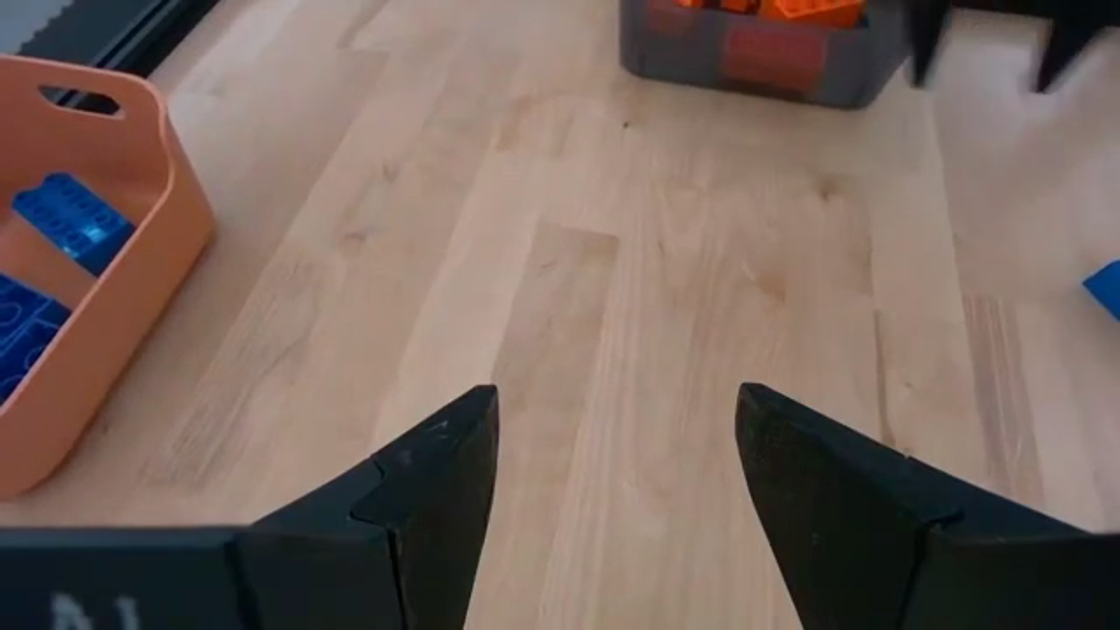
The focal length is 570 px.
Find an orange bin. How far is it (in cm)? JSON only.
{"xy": [118, 149], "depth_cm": 30.6}
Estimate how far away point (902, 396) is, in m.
0.274
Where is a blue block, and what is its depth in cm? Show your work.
Location: (76, 219)
Edges: (52, 242), (91, 193)
Size in pixels = sqrt((91 - 52)**2 + (242 - 193)**2) = 63 px
Actual size ~ 3.2 cm
Depth = focal length * actual size / size in pixels = 570 * 3.2 / 63 = 29.0 cm
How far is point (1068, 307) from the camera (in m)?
0.300
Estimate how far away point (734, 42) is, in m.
0.348
